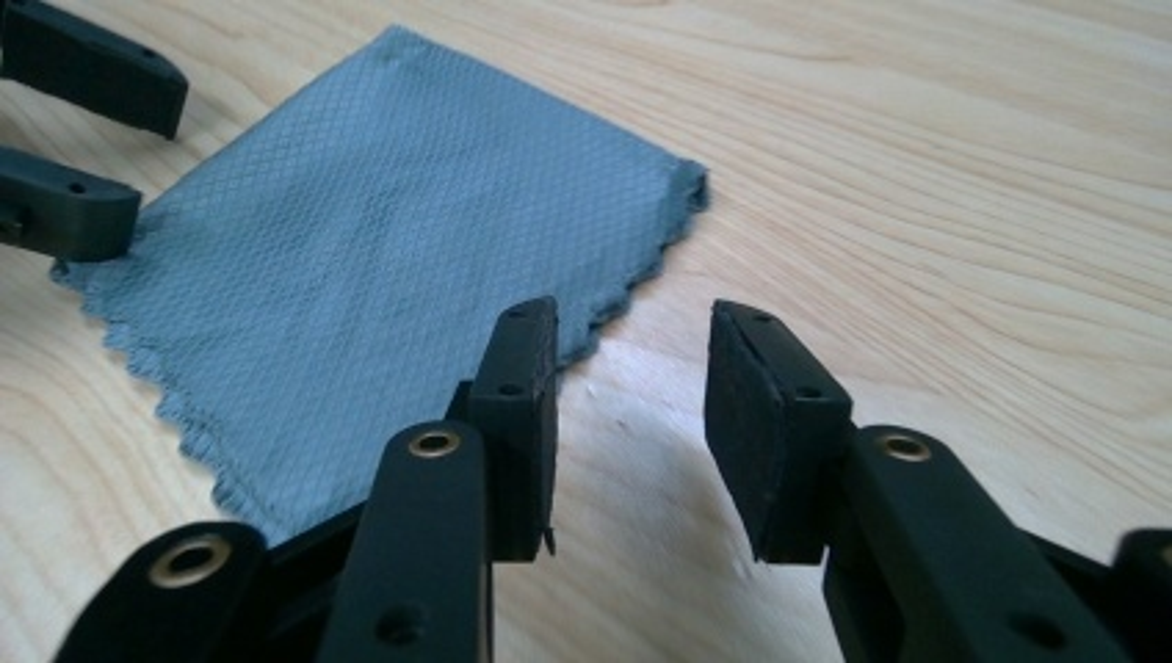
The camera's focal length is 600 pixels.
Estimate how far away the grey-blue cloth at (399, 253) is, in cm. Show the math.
Physical size ~ 12.8 cm
Edge pixels: (170, 419), (589, 117)
Size in the image = sqrt((589 - 170)**2 + (419 - 117)**2) = 516 px
Depth = focal length * physical size / size in the image = 600 * 12.8 / 516 = 14.9 cm
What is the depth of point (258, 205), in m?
0.159
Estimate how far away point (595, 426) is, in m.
0.125
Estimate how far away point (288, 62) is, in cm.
20.2
